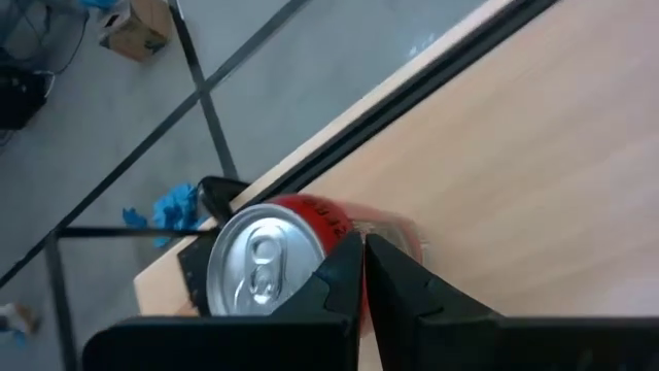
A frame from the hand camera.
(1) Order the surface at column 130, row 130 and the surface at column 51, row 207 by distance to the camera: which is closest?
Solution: the surface at column 130, row 130
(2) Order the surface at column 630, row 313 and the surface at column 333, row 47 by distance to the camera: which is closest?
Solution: the surface at column 630, row 313
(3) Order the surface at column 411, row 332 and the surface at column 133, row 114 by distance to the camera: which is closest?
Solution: the surface at column 411, row 332
